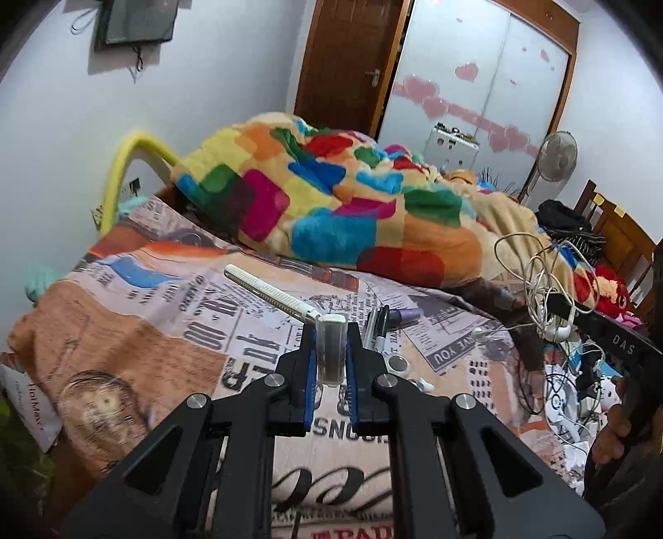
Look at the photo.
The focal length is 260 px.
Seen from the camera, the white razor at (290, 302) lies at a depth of 14.7 centimeters.
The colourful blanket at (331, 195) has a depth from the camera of 60.7 centimeters.
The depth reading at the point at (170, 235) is 46.2 centimeters.
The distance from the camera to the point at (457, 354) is 33.2 centimeters.
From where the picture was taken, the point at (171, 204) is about 54.0 centimeters away.
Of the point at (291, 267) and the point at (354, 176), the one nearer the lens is the point at (291, 267).
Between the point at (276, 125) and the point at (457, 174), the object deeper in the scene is the point at (457, 174).
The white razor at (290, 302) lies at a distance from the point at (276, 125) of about 71.6 centimeters.
